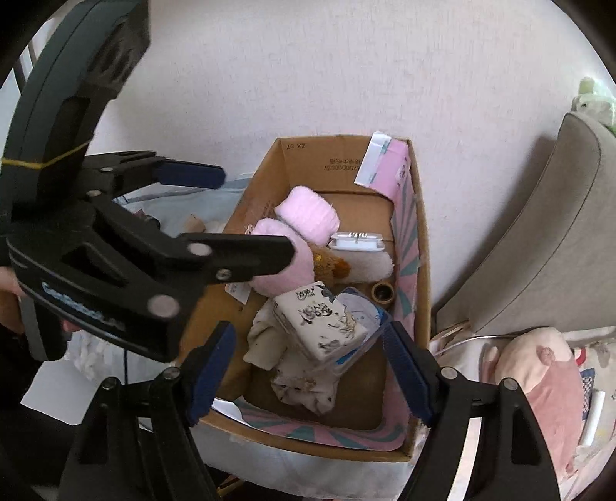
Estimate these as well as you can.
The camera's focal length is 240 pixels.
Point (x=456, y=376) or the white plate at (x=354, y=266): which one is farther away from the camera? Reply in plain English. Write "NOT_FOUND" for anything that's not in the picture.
NOT_FOUND
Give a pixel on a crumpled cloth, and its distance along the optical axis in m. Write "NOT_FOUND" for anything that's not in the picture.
(x=270, y=339), 0.187 m
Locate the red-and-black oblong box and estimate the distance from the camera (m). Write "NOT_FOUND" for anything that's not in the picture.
NOT_FOUND
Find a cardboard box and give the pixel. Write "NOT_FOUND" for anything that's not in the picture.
(x=348, y=161)
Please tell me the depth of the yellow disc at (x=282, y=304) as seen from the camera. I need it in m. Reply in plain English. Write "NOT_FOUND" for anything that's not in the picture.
NOT_FOUND
